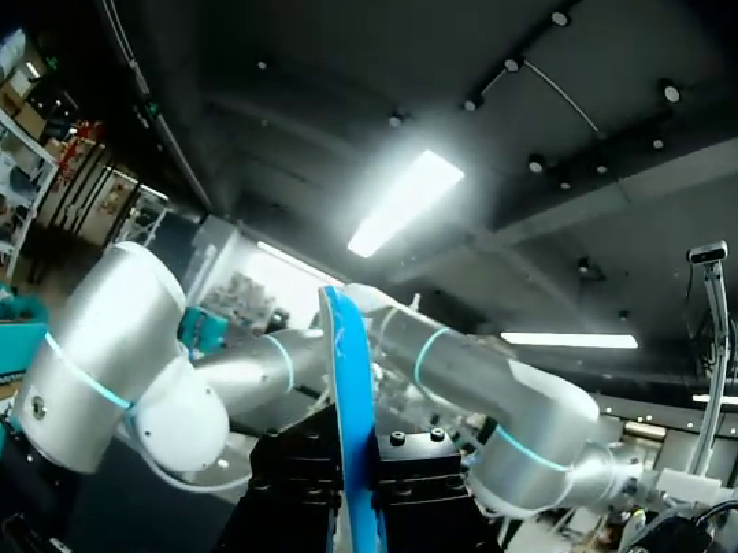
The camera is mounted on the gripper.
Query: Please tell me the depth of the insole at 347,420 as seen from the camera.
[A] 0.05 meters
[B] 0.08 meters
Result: B
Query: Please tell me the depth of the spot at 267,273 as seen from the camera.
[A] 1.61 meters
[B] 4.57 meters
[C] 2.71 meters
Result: B
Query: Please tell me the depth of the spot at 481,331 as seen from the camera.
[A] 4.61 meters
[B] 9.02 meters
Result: A
